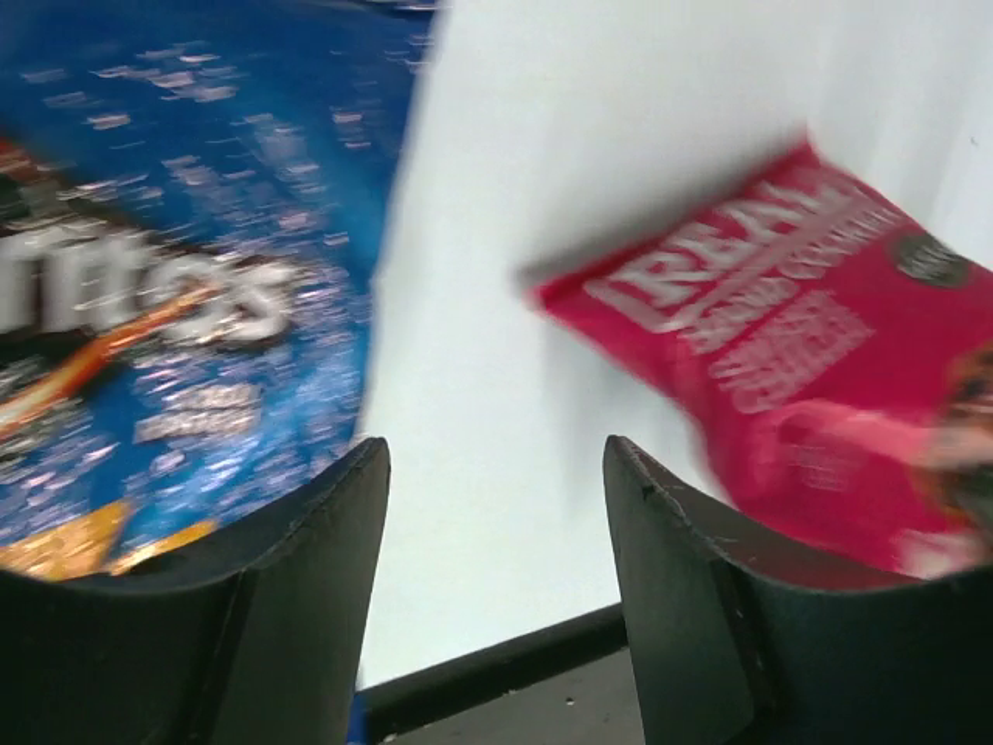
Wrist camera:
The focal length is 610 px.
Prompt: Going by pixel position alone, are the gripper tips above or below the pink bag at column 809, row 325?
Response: below

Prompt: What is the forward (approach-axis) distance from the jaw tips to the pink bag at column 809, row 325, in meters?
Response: 0.105

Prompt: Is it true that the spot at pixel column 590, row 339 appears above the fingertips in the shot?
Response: yes

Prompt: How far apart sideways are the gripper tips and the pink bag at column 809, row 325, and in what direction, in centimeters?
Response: right: 14.2

